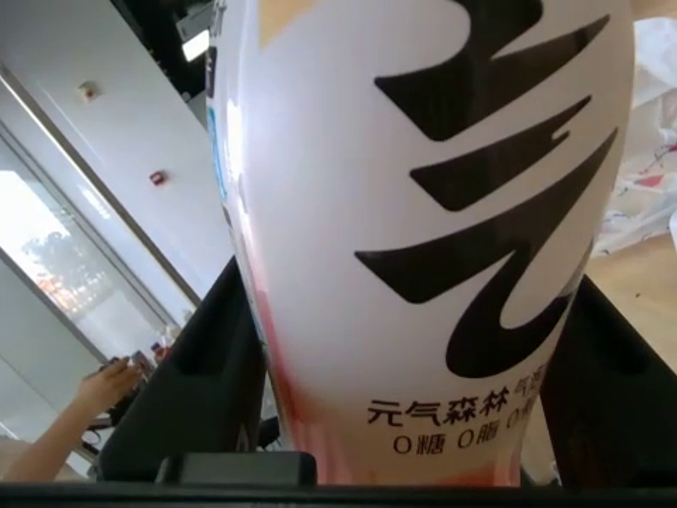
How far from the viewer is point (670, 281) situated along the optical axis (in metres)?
0.334

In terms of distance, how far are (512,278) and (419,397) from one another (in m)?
0.025

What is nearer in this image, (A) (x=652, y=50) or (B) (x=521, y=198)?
(B) (x=521, y=198)

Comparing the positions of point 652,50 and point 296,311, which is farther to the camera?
point 652,50

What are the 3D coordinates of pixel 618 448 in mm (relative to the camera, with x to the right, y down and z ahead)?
(42, 29, 67)

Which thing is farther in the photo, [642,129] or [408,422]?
[642,129]

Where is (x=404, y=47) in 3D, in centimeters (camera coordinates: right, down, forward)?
(0.8, -2.4, 5.3)

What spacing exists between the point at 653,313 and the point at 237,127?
1.179 ft

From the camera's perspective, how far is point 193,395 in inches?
3.01

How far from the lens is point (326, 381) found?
0.255 ft

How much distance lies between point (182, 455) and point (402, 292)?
3.7 cm

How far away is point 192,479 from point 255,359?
0.105 feet

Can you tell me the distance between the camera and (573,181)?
62 millimetres

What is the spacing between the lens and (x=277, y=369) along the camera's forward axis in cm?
8.4

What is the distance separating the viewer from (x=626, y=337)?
83mm

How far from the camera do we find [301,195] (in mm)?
62

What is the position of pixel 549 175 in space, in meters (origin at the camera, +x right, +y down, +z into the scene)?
(0.028, -0.010, 0.060)

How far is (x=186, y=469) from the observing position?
61mm

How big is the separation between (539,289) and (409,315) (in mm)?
21

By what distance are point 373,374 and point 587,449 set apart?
1.55 inches

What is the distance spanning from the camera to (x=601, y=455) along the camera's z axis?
7.2 cm
